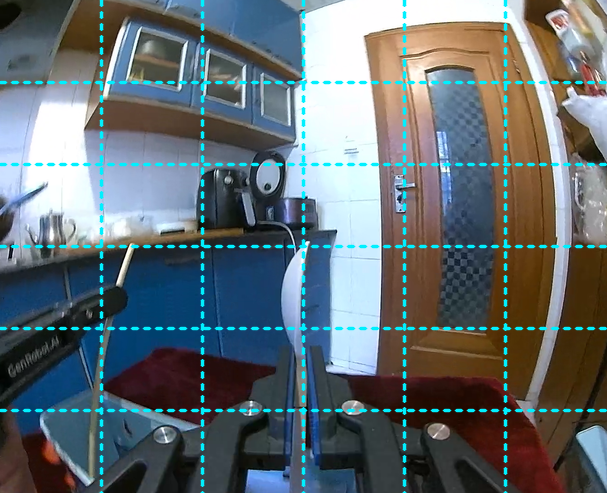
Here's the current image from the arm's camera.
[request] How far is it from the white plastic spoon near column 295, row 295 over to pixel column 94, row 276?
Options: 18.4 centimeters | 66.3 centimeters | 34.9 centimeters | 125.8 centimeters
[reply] 66.3 centimeters
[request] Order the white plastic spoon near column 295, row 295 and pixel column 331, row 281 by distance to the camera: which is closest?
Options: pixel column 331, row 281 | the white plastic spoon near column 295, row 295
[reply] the white plastic spoon near column 295, row 295
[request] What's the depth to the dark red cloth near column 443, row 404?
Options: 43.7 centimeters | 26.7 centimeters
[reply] 26.7 centimeters
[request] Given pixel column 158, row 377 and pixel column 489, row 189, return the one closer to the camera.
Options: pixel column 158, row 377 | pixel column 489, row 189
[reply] pixel column 158, row 377
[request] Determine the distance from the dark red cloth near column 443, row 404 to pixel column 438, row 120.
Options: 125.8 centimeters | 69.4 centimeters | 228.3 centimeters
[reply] 125.8 centimeters
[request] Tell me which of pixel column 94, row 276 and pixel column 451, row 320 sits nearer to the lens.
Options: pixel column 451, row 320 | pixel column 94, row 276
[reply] pixel column 94, row 276
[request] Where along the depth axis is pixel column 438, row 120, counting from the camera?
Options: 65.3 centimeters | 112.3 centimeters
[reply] 112.3 centimeters
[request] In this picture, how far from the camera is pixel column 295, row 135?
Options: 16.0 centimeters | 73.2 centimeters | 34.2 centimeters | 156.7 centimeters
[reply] 156.7 centimeters
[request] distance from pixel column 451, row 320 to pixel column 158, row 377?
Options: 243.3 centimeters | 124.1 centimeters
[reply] 124.1 centimeters
